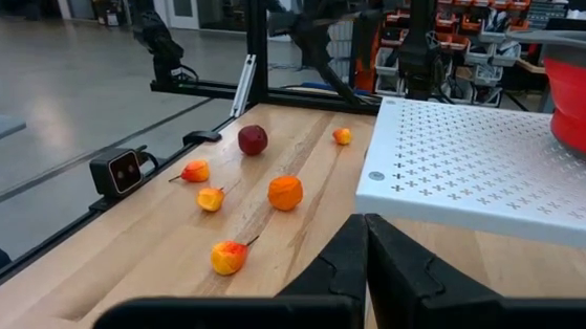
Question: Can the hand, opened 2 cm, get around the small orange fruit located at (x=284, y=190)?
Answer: no

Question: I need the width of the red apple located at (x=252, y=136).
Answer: 4.2 cm

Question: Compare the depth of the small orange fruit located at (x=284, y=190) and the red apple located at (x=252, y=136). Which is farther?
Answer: the red apple

